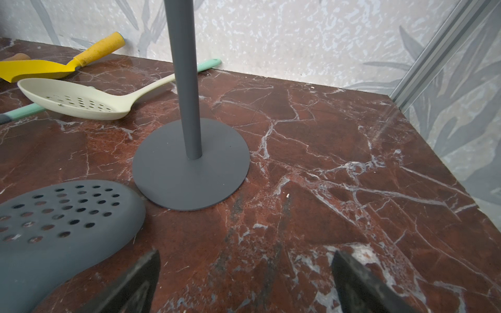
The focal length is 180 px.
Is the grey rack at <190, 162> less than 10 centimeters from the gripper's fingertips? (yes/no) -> No.
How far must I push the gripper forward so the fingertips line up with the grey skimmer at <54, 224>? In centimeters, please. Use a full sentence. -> For the fingertips to be even with the grey skimmer at <54, 224>, the arm must advance 2.1 centimeters.
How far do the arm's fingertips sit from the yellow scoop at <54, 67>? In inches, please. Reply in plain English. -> Straight-line range from the fingertips to the yellow scoop at <54, 67>: 17.5 inches.
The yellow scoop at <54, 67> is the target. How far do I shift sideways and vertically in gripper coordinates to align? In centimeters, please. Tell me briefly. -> Go 33.8 centimeters left and 8.2 centimeters up.
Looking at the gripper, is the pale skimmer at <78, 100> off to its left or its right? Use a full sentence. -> To grasp the pale skimmer at <78, 100>, the jaws have to slide left.
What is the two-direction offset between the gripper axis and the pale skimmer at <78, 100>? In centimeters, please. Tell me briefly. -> Shift 22.9 centimeters left and 4.6 centimeters up.
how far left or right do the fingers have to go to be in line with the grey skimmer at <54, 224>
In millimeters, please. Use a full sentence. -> The arm's lateral step to align the jaws with the grey skimmer at <54, 224> is 125 millimeters left.
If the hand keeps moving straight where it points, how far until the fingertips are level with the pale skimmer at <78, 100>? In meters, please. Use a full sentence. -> Along the gripper's pointing direction, the pale skimmer at <78, 100> lies ahead of the fingertips by 0.182 meters.
